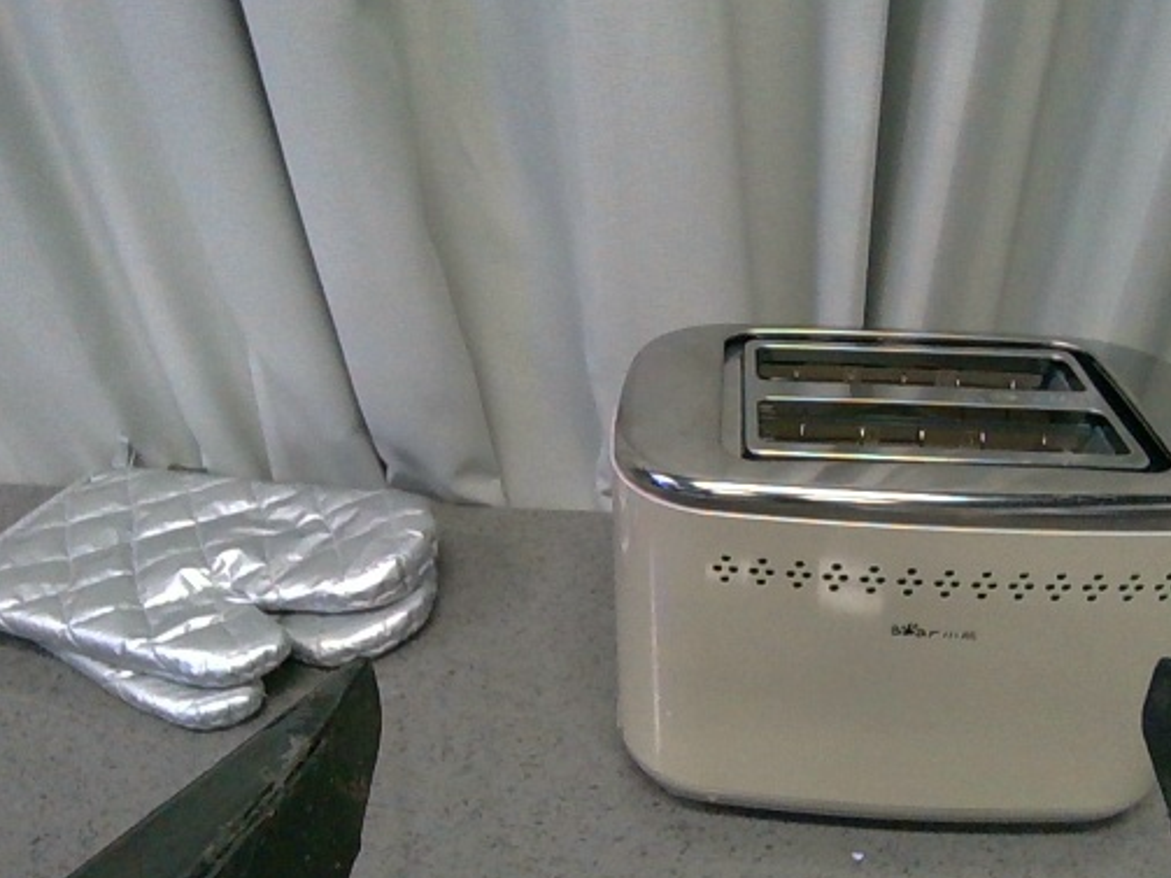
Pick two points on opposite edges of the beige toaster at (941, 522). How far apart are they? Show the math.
True size ≈ 22.1 cm
Opposite edges: (931, 819), (948, 337)
Apparent size = √((948 − 931)² + (819 − 337)²) = 482 px
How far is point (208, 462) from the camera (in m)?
0.641
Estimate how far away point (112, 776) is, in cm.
44.0
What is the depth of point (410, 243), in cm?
54.1
